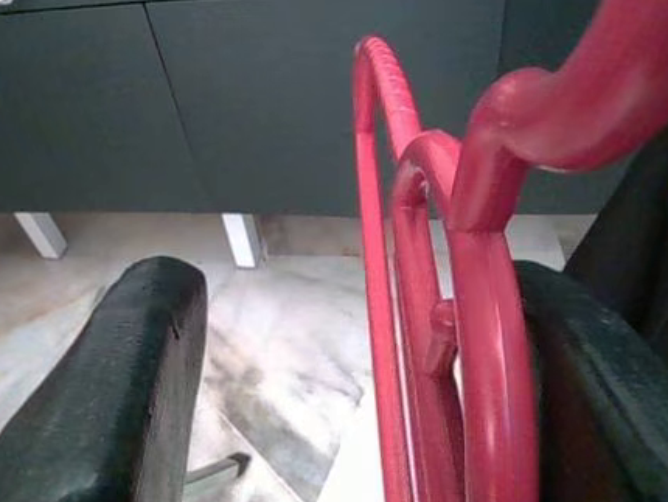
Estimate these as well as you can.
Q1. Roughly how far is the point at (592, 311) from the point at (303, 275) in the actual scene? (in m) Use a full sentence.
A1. The 3D distance between the point at (592, 311) and the point at (303, 275) comes to 1.032 metres.

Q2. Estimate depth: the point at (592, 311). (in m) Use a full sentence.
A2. Judging by eye, the point at (592, 311) is 0.077 metres from the camera.

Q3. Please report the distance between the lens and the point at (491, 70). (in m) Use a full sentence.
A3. The range from the camera to the point at (491, 70) is 0.688 metres.

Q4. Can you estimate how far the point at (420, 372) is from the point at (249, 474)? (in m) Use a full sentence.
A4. In the real scene, the point at (249, 474) and the point at (420, 372) are separated by 0.824 metres, point to point.

